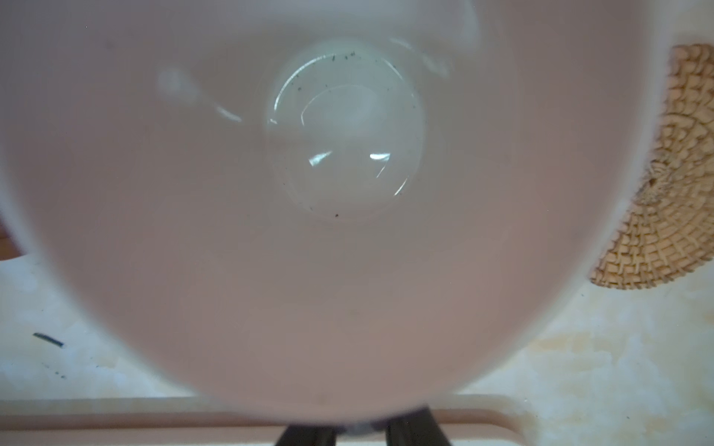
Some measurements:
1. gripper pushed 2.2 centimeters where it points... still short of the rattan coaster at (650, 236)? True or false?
true
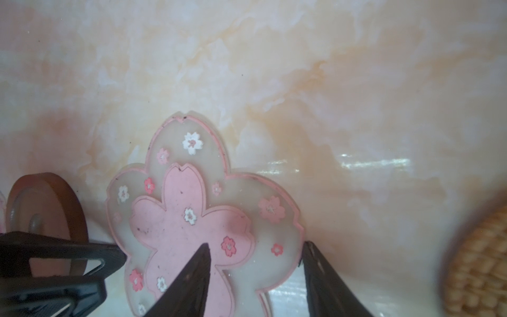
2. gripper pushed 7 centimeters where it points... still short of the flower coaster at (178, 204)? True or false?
false
